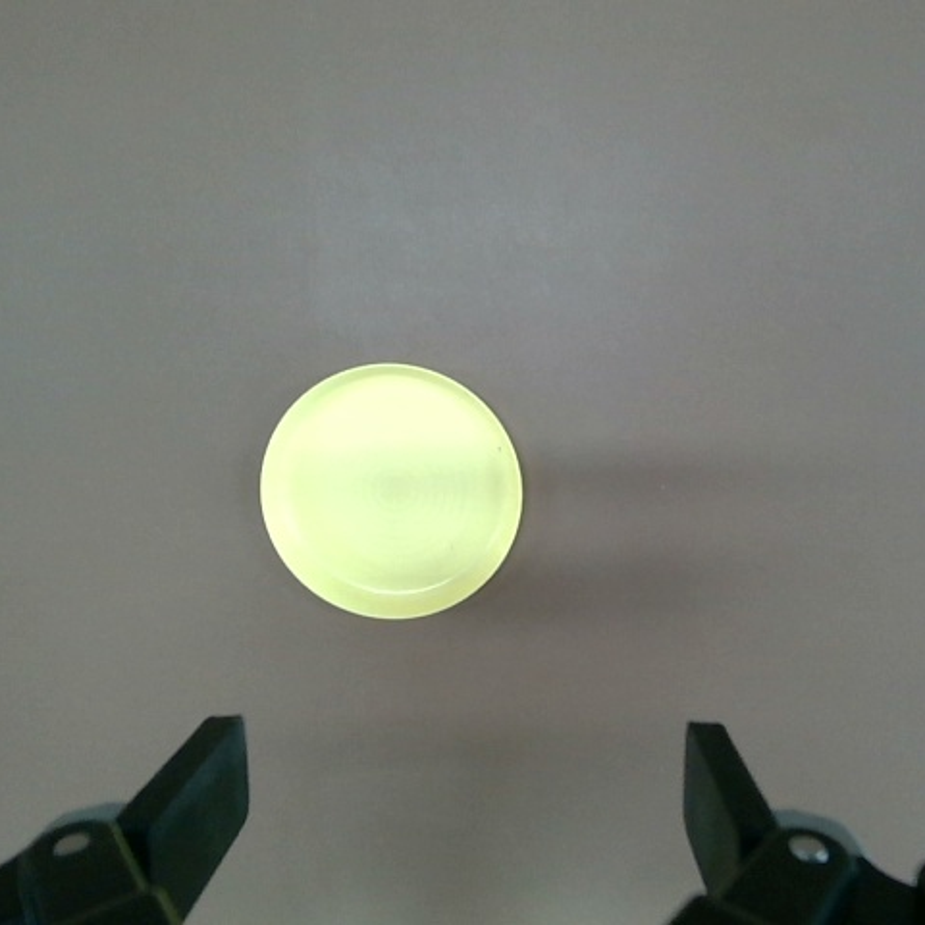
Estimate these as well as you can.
Operator: how wide the yellow plate is? Roughly is fine. Use a full sentence.
Robot: The physical width of the yellow plate comes out to 7 in.
